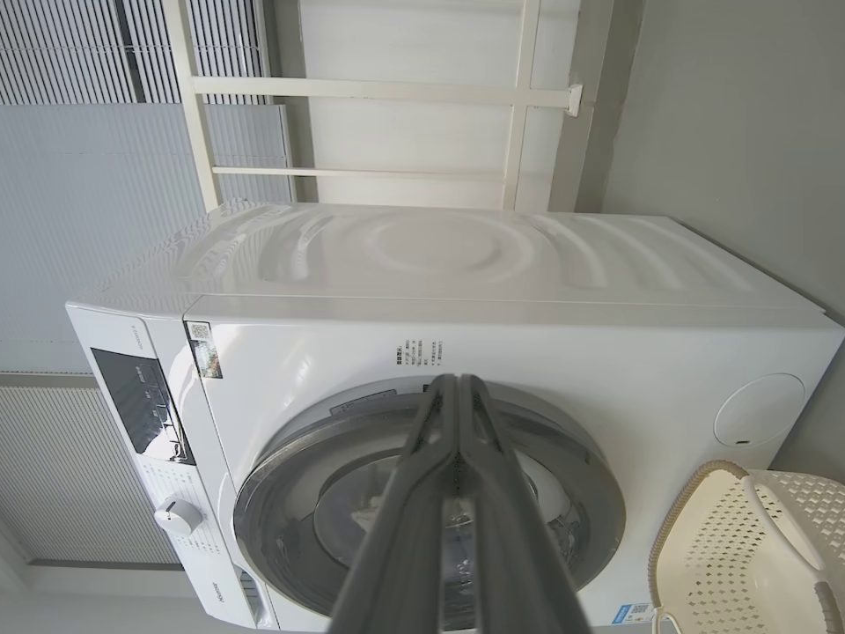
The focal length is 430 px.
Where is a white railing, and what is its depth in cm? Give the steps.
Location: (521, 95)
Endpoints: (183, 105), (578, 105)
Apparent size = 578 - 183 = 395 px
Real size: about 91.7 cm
Depth = focal length * real size / apparent size = 430 * 91.7 / 395 = 99.8 cm
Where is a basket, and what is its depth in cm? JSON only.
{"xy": [748, 553], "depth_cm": 54.1}
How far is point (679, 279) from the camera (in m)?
0.504
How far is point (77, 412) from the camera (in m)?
1.483
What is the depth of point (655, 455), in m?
0.491
